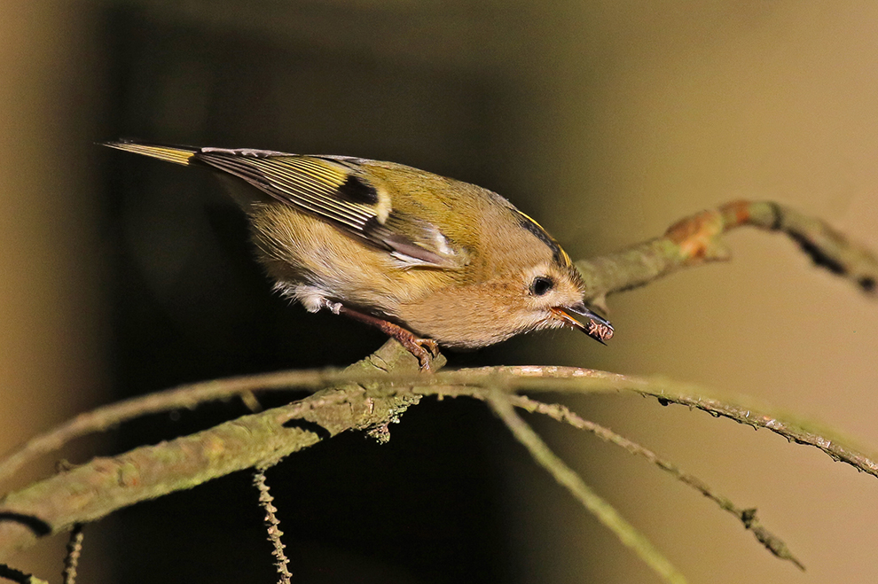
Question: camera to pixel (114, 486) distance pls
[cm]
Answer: 14.3cm

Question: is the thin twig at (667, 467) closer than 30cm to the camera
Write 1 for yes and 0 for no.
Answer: 1

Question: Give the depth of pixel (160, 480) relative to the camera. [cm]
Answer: 14.7cm

